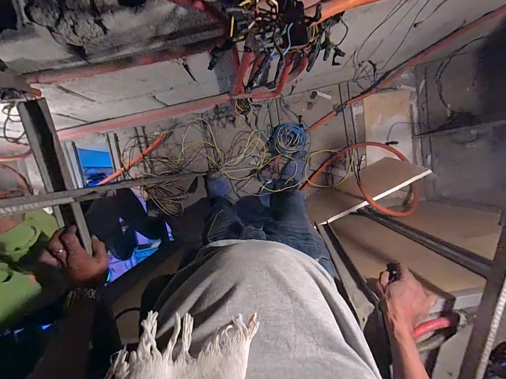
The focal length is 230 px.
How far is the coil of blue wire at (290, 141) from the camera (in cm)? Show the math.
Opposite edges: (269, 138), (306, 138)
Physical size ≈ 21.6 cm
Size in the image = 306 - 269 = 37 px
Depth = focal length * physical size / size in the image = 230 * 21.6 / 37 = 134.3 cm
